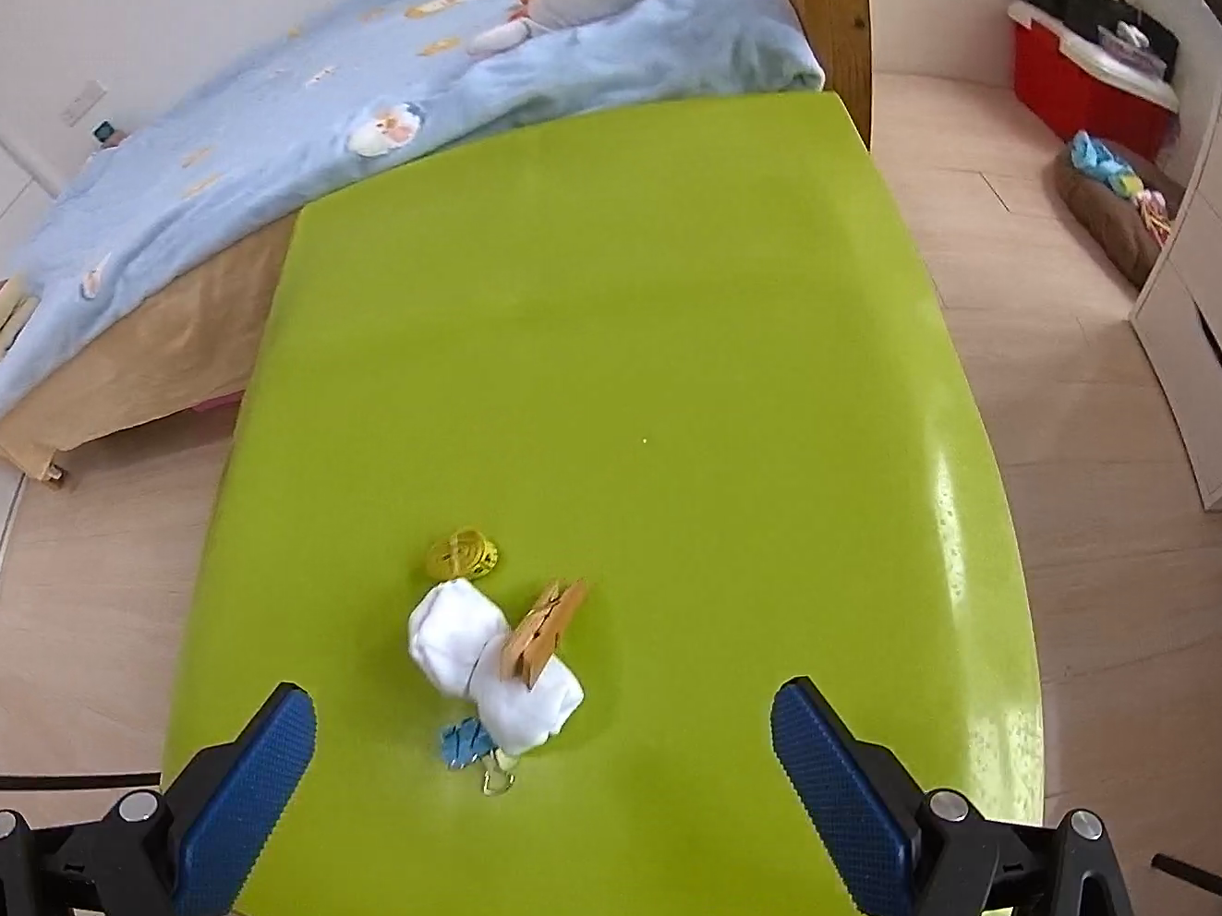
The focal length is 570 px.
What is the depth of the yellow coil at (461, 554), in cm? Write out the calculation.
Actual size ≈ 3.3 cm
Edges: (425, 557), (499, 552)
Apparent size = √((499 - 425)² + (557 - 552)²) = 74 px
Depth = focal length × actual size / apparent size = 570 × 3.3 / 74 = 25.4 cm
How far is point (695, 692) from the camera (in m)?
0.204
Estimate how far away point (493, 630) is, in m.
0.200
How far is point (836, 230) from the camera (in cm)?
26.8
